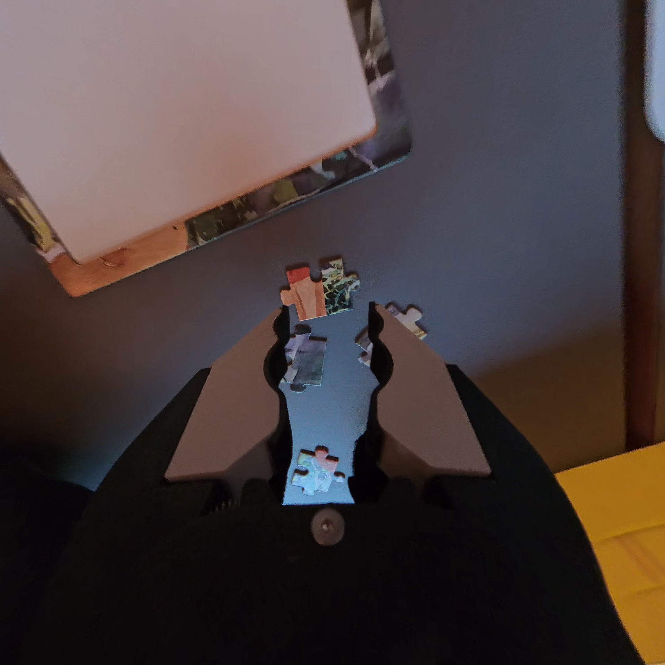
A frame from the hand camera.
The distance between the lens and the grey table near <504, 215> is 0.153m.
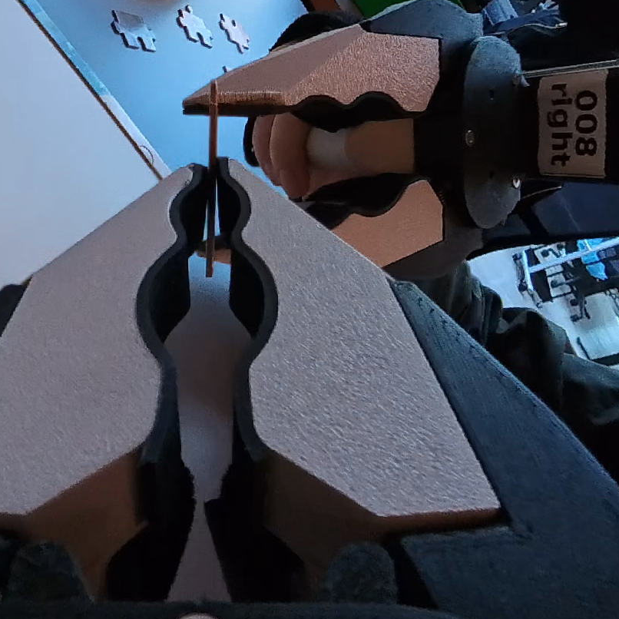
The distance between the lens and point <248, 399> is 0.079m.
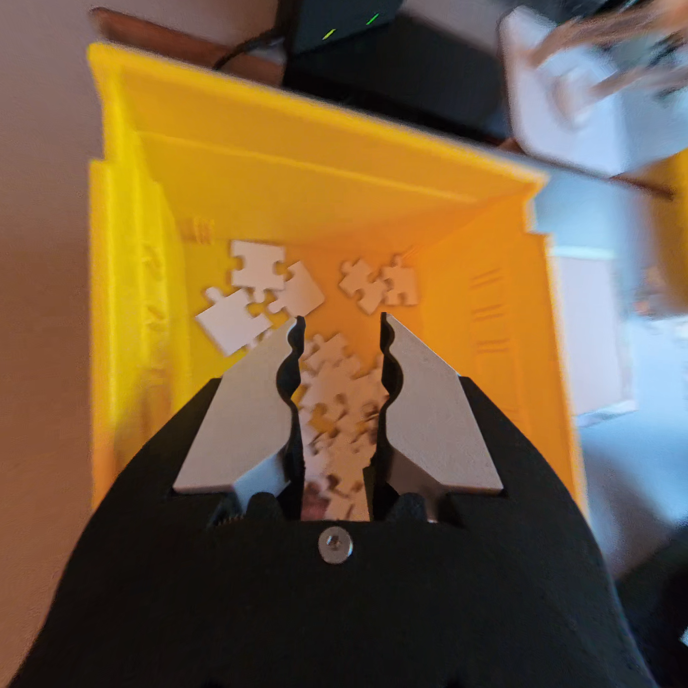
The distance between the lens and point <132, 333> is 0.094m.
